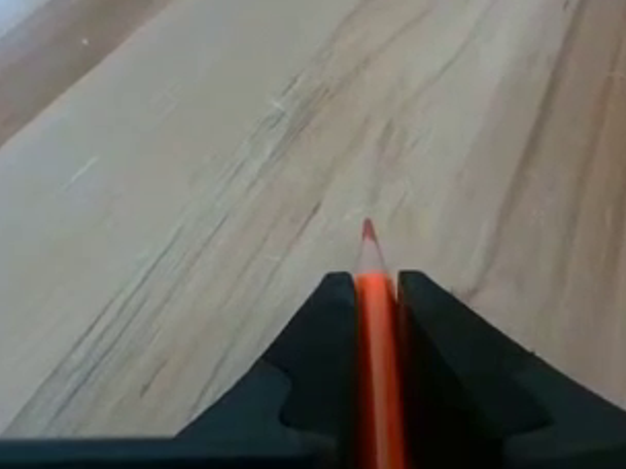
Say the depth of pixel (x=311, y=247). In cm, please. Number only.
12.1
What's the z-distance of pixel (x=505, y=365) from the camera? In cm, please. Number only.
7.4
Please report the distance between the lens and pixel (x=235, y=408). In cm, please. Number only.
6.5
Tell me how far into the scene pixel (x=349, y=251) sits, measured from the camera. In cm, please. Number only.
12.1
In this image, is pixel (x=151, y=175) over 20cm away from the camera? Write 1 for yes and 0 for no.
0
